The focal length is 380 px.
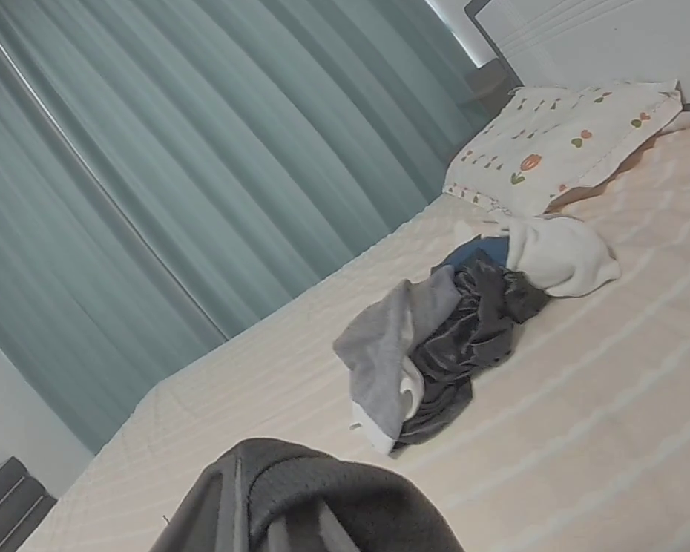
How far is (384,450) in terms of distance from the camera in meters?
0.49

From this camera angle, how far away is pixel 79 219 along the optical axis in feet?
5.71

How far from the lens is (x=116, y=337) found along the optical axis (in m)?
1.99

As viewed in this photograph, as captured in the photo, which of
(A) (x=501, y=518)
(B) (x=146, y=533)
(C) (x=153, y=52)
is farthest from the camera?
(C) (x=153, y=52)

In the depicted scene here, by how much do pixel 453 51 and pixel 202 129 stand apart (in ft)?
3.80

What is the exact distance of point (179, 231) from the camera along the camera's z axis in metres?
1.77

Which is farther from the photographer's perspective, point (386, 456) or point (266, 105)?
point (266, 105)

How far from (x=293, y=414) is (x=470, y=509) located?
445 millimetres

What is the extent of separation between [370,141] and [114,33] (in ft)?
4.38

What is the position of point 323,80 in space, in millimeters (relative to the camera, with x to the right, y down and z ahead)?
(-63, -828, 1543)

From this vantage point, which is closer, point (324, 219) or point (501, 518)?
point (501, 518)

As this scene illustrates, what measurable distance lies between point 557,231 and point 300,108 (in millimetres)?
1322

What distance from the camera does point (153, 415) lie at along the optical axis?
1289 mm

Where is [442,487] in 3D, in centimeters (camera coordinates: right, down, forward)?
(11.8, 23.4, 41.3)

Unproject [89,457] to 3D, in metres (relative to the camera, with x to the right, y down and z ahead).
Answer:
(-1.843, 1.421, 2.318)

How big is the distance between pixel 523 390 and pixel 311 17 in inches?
63.24

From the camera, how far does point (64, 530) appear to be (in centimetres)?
77.4

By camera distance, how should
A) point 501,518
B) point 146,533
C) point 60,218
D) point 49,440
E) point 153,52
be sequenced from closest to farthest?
1. point 501,518
2. point 146,533
3. point 153,52
4. point 60,218
5. point 49,440

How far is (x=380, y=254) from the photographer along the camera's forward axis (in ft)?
4.16

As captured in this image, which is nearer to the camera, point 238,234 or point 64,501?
point 64,501

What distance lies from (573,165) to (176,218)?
1.64 meters

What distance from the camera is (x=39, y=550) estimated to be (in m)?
0.71

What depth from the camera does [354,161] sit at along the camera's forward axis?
166.1 centimetres
